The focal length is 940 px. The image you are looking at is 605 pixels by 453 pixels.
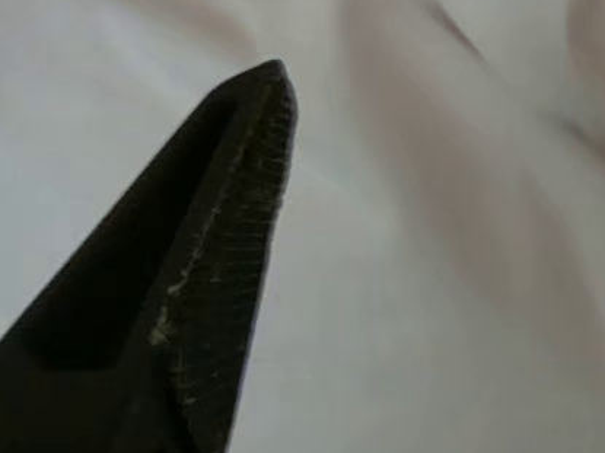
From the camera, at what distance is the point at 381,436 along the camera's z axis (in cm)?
40.2

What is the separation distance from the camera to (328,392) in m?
0.409

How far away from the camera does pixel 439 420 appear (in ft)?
1.299

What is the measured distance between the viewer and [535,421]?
0.385 m

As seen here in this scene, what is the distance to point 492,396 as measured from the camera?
38.9 centimetres

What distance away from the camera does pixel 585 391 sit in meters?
0.378

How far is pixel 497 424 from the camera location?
1.277 ft
